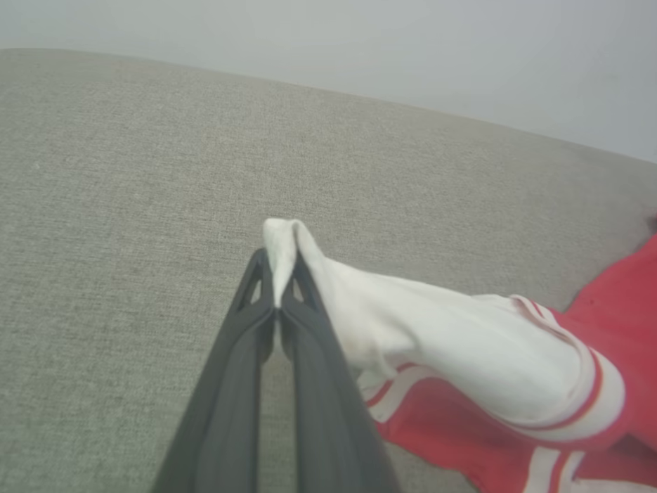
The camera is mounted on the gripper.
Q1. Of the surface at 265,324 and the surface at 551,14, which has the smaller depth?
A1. surface at 265,324

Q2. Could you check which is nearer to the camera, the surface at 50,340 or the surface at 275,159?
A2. surface at 50,340

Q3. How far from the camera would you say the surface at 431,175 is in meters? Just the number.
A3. 0.286

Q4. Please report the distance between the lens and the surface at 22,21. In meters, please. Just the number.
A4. 0.438

